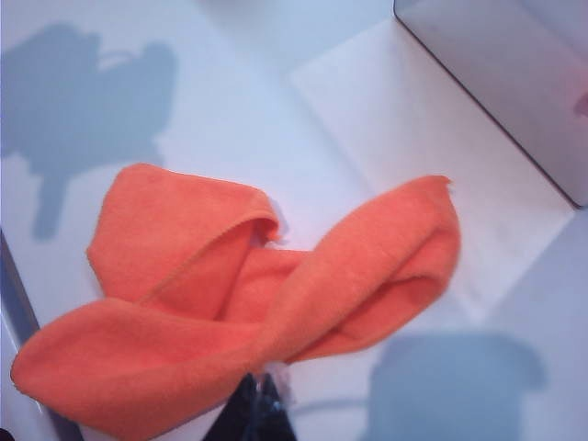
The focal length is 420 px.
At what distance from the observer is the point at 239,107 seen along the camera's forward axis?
324 mm

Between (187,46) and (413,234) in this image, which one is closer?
(413,234)

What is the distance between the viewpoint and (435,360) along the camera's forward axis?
0.806ft

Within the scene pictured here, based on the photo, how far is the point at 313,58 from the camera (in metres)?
0.33

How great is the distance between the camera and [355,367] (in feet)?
0.82

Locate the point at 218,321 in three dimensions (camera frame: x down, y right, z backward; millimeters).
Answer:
(62, -49, -252)

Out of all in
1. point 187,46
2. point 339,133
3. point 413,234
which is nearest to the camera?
point 413,234

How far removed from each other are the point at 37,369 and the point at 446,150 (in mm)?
289

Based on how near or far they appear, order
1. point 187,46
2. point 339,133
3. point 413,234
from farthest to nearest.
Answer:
point 187,46, point 339,133, point 413,234

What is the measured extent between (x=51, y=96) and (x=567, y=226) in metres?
0.40

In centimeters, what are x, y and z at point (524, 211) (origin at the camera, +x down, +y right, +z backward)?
(-0.5, 14.2, -26.4)

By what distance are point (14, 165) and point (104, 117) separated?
0.274ft

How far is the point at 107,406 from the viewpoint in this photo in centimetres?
22.5

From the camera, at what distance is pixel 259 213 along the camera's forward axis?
25.1cm

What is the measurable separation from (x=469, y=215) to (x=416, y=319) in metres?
0.07

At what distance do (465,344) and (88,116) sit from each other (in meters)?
0.33

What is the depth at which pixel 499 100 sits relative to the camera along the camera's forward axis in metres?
0.27

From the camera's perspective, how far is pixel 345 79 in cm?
31.6

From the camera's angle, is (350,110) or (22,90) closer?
(350,110)

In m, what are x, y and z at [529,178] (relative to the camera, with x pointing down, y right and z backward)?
(-0.026, 0.148, -0.270)

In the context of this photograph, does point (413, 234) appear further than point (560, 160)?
No

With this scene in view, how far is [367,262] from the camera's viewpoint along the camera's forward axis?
0.23 m

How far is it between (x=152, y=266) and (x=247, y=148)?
4.34 inches
